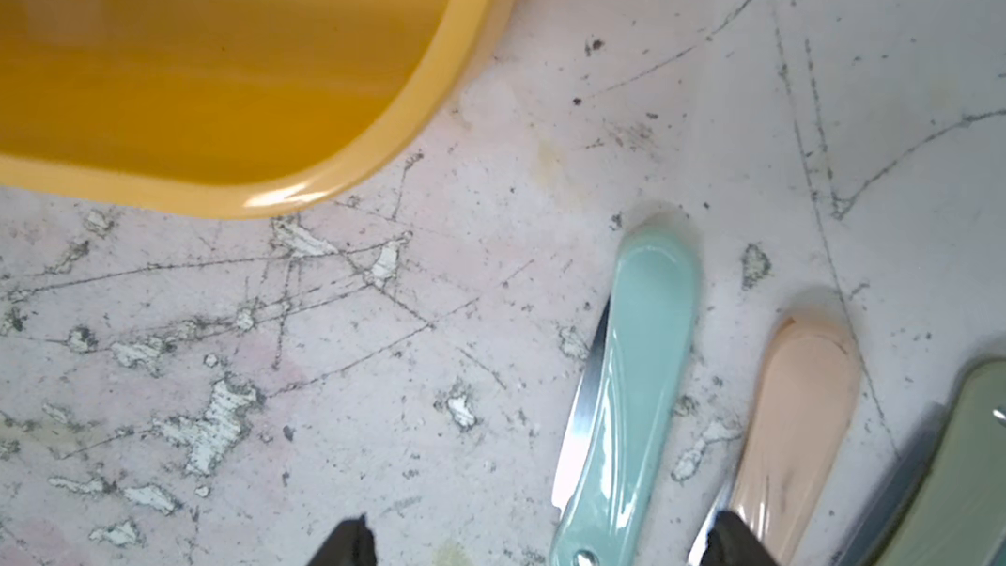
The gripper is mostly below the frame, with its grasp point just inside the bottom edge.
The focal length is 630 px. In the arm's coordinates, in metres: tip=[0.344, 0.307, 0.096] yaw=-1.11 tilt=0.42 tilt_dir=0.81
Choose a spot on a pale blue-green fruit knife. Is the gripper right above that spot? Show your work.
Pale blue-green fruit knife: at (624, 403)
Where the gripper would land: (576, 377)
Gap right in the picture ≈ 0.013 m
Gap up in the picture ≈ -0.004 m
Picture right, in the arm's axes = (cos(yaw), sin(yaw)) = (cos(-1.11), sin(-1.11)) = (0.445, -0.896)
Picture up, in the arm's axes = (-sin(yaw), cos(yaw)) = (0.896, 0.445)
Move = gap right · picture right + gap up · picture up = 0.013 · (0.445, -0.896) + (-0.004) · (0.896, 0.445) = (0.002, -0.013) m
New position = tip + move = (0.344, 0.307) + (0.002, -0.013) = (0.346, 0.294) m
Distance to move = √(0.002² + (-0.013)²) = 0.013 m
Lined up (within 0.02 m)? 0.013 < 0.02, so yes
